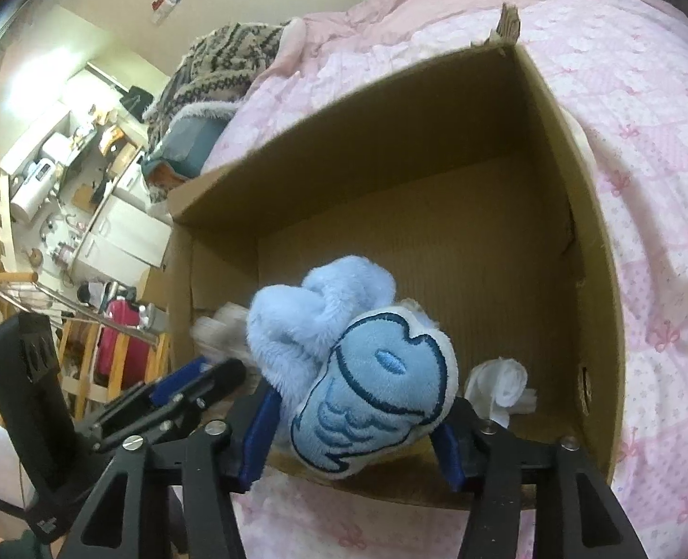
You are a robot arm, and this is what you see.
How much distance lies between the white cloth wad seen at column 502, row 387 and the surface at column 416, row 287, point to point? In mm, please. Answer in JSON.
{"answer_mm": 100}
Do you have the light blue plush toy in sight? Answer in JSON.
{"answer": true}
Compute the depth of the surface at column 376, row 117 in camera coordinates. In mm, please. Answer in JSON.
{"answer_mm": 137}
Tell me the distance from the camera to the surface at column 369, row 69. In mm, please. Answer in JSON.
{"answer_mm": 533}
